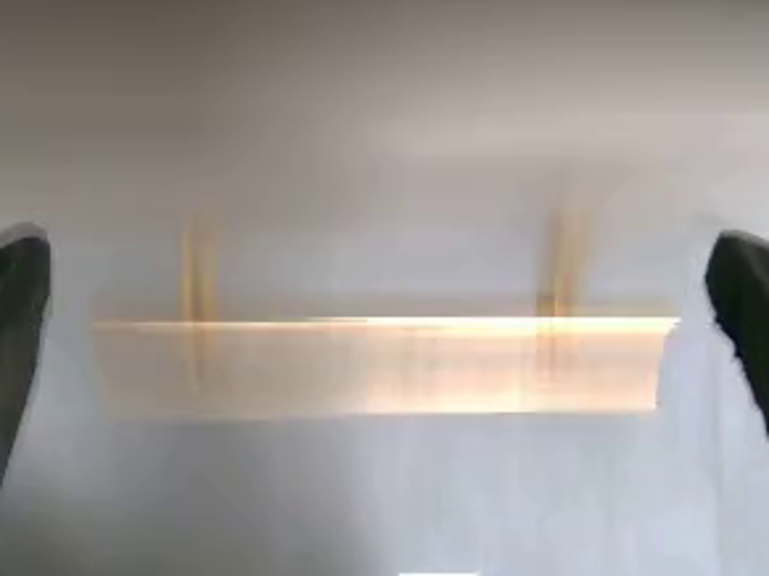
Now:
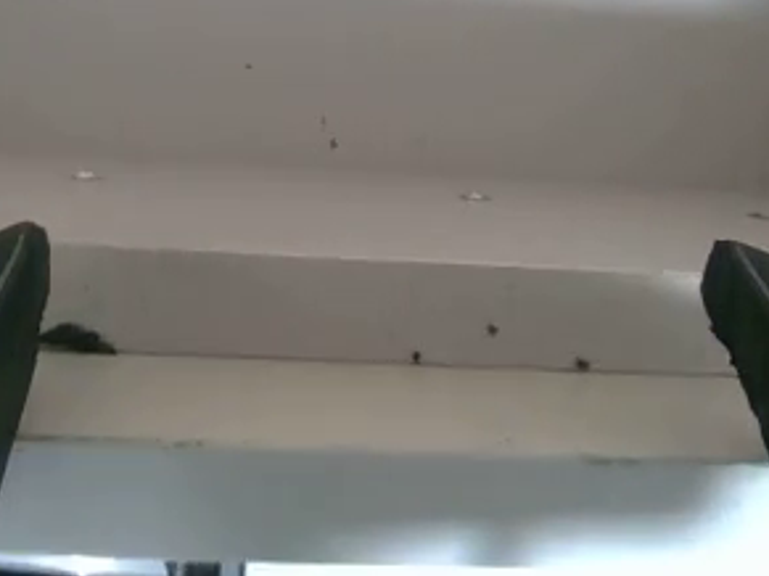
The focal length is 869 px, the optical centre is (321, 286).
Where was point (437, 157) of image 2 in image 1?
out of view
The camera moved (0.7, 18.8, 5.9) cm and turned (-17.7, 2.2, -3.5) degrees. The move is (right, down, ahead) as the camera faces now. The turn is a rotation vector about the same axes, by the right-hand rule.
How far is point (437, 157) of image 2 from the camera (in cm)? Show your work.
Match in image 1: out of view, so can't triangulate
Depth by eye ≈ 28.6 cm
